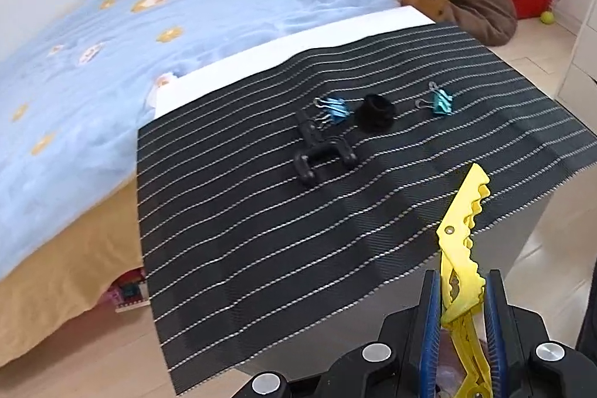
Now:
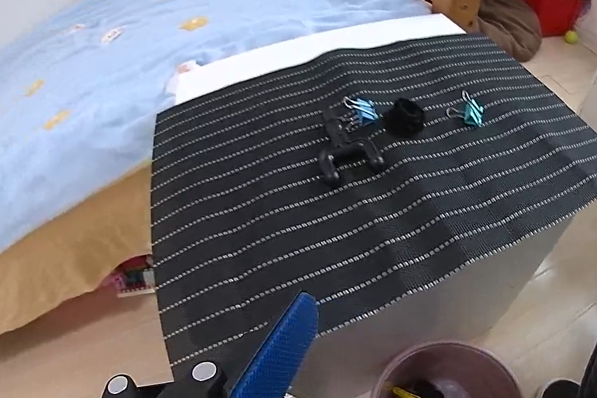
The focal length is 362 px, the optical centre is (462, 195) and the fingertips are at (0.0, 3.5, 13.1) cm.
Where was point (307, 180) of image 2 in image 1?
[285, 181]
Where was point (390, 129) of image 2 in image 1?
[361, 125]
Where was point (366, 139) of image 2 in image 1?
[338, 136]
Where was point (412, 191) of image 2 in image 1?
[385, 185]
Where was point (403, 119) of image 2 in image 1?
[373, 114]
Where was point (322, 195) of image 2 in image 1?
[299, 195]
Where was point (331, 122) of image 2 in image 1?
[304, 123]
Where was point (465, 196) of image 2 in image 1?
[437, 185]
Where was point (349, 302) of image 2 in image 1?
[330, 296]
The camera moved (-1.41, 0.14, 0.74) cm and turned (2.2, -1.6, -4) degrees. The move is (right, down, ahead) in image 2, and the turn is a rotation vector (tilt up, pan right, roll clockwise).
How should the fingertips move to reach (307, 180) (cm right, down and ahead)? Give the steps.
In image 1: (285, 181)
Lens distortion: too large to triangulate
Estimated depth ≈ 26.6 cm
Right of the camera ≈ -12.2 cm
Down from the camera ≈ -1.2 cm
Offset = (right, down, depth) - fingertips = (-12.2, -1.2, 26.6) - (0.0, 3.5, 13.1) = (-12.2, -4.7, 13.5) cm
Would the fingertips close on that exact spot? no
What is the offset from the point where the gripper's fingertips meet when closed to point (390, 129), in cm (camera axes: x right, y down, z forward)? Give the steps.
In image 1: (361, 125)
Lens distortion: too large to triangulate
Estimated depth ≈ 30.6 cm
Right of the camera ≈ -6.3 cm
Down from the camera ≈ -5.8 cm
Offset = (right, down, depth) - fingertips = (-6.3, -5.8, 30.6) - (0.0, 3.5, 13.1) = (-6.3, -9.3, 17.5) cm
Would the fingertips close on that exact spot? no
